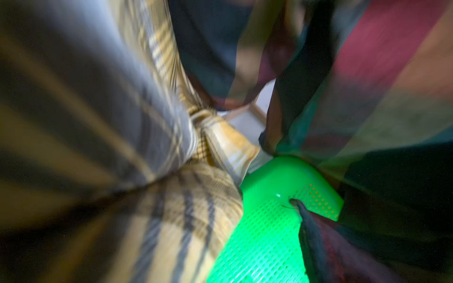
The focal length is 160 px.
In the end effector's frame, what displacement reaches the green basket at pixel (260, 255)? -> right: 63 mm, then down: 221 mm, then forward: 105 mm
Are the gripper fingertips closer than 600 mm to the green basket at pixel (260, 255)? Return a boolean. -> true
